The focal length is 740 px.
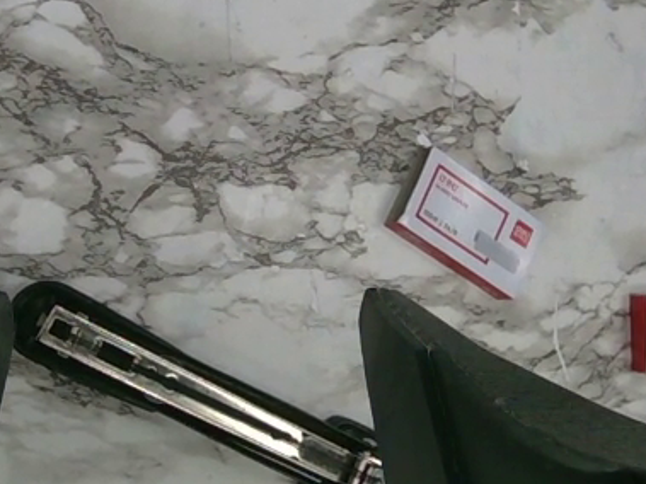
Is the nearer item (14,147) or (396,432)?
(396,432)

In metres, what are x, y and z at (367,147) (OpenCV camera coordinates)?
(0.018, -0.041, 0.323)

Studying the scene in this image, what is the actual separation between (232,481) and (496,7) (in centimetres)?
24.5

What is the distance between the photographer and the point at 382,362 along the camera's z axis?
0.443 ft

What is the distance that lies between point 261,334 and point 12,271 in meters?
0.100

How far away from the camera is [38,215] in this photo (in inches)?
10.23

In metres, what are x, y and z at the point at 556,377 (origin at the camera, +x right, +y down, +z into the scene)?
(0.108, 0.063, 0.365)

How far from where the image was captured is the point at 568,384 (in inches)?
14.50

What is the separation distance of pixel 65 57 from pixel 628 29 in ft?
0.934

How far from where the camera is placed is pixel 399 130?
1.086 feet

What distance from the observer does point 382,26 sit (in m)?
0.329

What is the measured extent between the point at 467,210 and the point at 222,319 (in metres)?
0.119

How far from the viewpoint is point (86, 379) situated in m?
0.245

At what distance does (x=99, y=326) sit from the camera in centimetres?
24.4

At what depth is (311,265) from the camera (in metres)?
0.309

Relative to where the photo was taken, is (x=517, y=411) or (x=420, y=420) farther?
(x=420, y=420)

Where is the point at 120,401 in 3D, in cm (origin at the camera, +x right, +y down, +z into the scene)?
(-7.6, 6.0, 27.2)

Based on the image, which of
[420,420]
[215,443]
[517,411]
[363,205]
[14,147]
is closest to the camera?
[517,411]

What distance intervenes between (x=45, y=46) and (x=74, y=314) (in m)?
0.102

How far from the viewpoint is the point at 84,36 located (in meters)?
0.269

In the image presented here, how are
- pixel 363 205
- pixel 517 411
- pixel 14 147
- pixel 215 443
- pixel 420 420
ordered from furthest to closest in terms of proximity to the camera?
pixel 363 205
pixel 215 443
pixel 14 147
pixel 420 420
pixel 517 411

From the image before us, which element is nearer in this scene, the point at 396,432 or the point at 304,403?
the point at 396,432

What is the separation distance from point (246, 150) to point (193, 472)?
0.421 ft
